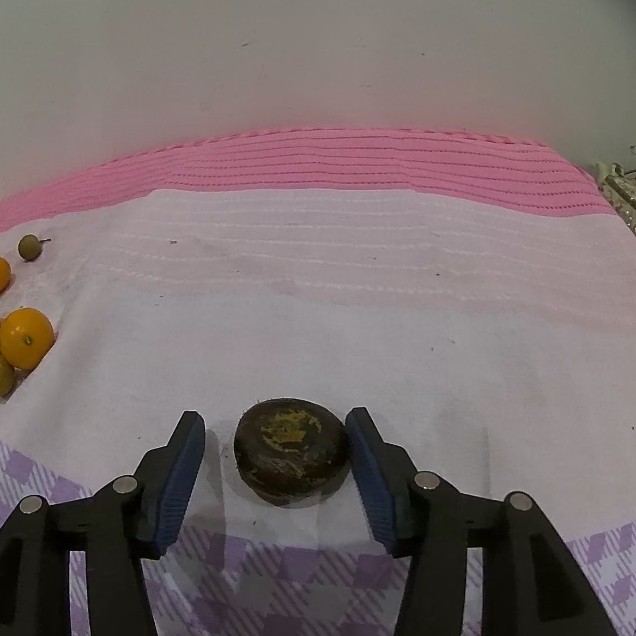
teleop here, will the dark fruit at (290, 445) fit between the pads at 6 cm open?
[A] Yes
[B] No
A

